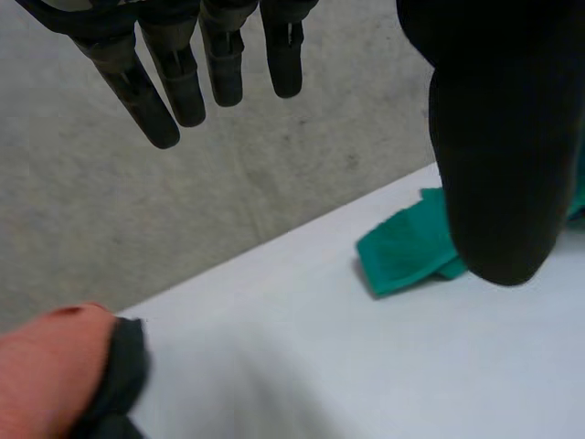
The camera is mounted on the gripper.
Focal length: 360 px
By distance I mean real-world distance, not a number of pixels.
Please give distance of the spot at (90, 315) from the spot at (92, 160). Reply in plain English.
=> The straight-line distance between the spot at (90, 315) and the spot at (92, 160) is 26.9 cm.
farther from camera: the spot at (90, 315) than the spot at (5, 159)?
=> no
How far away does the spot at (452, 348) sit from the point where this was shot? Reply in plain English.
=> From where the picture was taken, the spot at (452, 348) is about 26.1 cm away.
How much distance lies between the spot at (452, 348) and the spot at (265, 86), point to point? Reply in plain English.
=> The distance separating the spot at (452, 348) and the spot at (265, 86) is roughly 47.7 cm.
